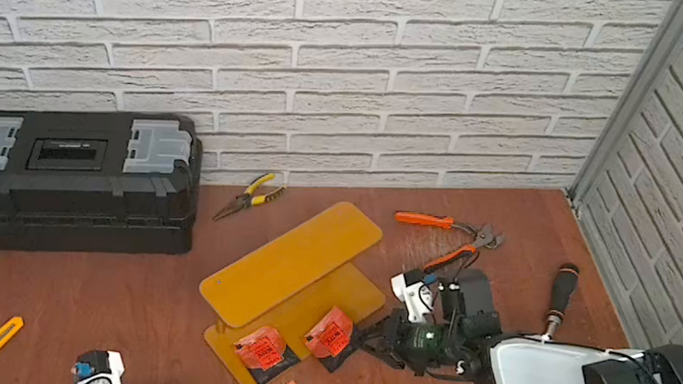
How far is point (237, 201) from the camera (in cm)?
120.2
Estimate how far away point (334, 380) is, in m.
0.975
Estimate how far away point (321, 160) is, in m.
1.222
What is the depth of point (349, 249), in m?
0.963
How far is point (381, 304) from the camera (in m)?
1.059
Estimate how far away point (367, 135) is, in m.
1.180
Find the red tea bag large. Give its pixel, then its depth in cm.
(262, 351), 98.8 cm
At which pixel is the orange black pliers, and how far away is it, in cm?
(485, 237), 114.8 cm
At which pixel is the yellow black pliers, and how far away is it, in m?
(249, 198), 1.204 m
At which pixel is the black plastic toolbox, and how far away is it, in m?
(14, 183), 1.000 m
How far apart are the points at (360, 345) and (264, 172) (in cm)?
45.5
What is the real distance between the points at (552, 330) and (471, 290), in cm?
33.5
